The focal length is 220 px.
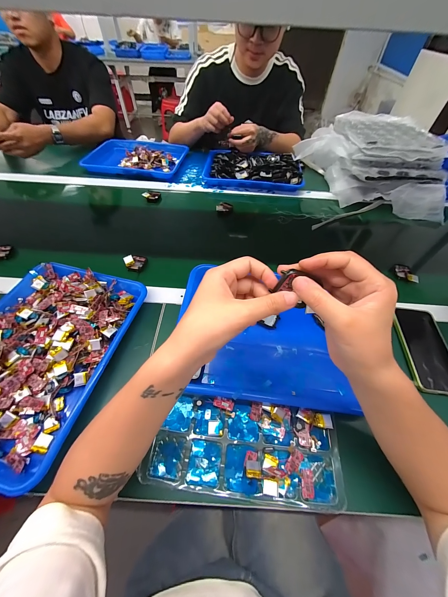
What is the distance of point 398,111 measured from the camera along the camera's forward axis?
126.6 centimetres

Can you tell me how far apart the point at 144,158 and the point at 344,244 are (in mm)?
1436

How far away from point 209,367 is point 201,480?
142 millimetres

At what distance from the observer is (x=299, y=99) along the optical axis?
0.84 m

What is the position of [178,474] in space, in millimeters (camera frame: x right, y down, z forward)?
(-60, 231, 293)

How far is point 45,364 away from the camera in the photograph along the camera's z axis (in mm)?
347

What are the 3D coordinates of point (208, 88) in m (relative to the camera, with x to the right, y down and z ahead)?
(-0.058, -0.786, 0.835)

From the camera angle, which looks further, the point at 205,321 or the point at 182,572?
the point at 182,572

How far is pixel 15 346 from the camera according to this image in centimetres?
36.4

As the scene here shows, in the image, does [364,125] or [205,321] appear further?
[364,125]

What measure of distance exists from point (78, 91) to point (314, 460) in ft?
4.80

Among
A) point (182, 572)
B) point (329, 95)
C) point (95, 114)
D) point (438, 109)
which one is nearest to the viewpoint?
point (182, 572)

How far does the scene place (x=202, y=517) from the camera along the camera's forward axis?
0.39m

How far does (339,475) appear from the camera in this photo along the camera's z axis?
0.941 ft

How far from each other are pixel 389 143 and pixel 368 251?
0.95 m

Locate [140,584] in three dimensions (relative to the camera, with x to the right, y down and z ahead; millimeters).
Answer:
(-128, 436, 339)

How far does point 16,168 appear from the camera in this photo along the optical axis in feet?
3.02

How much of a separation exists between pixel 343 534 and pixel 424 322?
0.55m

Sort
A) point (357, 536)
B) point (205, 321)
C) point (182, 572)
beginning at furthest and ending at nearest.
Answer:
1. point (357, 536)
2. point (182, 572)
3. point (205, 321)

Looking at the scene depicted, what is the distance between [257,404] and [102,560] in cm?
21.7

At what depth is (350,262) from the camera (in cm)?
19.5

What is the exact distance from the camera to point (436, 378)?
431 mm

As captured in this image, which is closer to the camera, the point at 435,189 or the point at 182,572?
the point at 182,572
